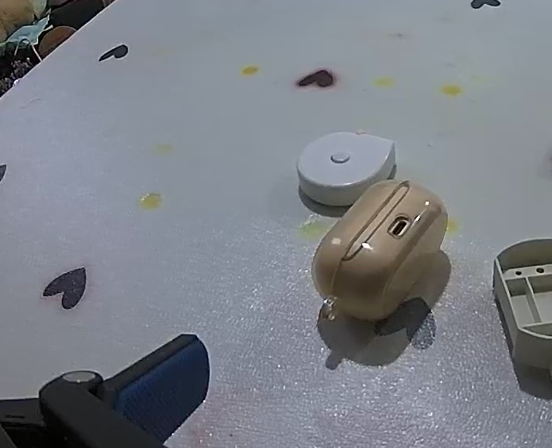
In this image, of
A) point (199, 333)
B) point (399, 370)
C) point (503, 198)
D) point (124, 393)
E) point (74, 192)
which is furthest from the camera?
point (74, 192)

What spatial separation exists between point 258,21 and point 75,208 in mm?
263

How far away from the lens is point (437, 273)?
288 millimetres

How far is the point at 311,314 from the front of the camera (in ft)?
0.937

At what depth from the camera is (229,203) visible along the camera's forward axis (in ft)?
1.167

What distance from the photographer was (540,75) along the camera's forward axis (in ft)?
1.314

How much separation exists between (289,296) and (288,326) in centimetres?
1.8

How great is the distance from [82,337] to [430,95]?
0.279m

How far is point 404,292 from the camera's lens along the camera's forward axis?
269mm

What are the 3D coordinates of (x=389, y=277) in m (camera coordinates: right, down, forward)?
(0.048, 0.023, 0.252)

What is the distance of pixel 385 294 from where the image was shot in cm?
25.4

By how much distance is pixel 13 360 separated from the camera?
0.970 feet

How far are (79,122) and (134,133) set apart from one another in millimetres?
63

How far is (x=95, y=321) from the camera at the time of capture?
307mm

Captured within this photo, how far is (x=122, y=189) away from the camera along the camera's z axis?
0.385m

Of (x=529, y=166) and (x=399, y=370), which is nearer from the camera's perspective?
(x=399, y=370)

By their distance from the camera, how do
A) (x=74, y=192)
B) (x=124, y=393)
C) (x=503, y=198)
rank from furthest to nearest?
(x=74, y=192) > (x=503, y=198) > (x=124, y=393)

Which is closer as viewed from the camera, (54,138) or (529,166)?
(529,166)

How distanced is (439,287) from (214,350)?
0.373 ft

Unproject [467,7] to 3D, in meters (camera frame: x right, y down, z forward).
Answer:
(0.171, -0.201, 0.500)

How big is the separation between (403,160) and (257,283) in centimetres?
12.2

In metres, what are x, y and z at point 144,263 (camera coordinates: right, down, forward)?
(-0.075, 0.022, 0.331)

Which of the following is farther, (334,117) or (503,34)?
(503,34)
